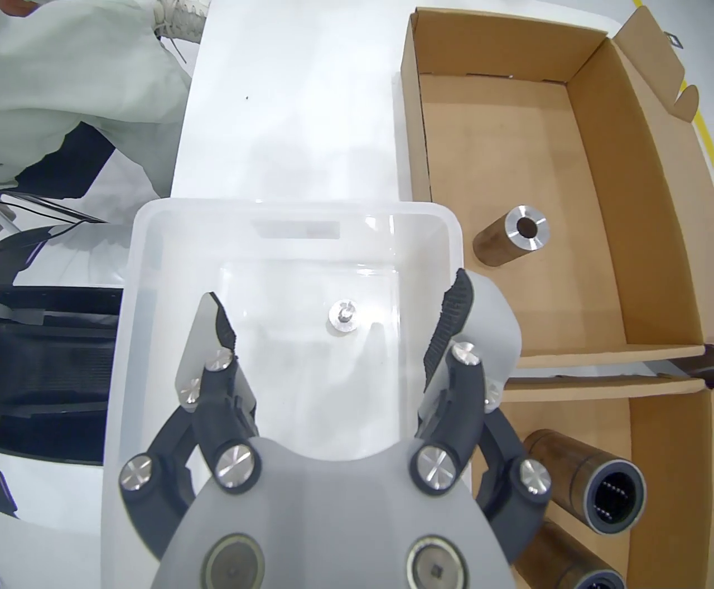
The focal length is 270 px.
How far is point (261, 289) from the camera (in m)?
0.247
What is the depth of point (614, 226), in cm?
25.0
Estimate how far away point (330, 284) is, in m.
0.249
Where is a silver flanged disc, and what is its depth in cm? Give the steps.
Pixel: (343, 313)
Opposite edges: (340, 300), (345, 331)
Size in pixels = √((345 − 340)² + (331 − 300)²) = 31 px
True size ≈ 2.3 cm
Depth = focal length × true size / size in pixels = 270 × 2.3 / 31 = 20.0 cm
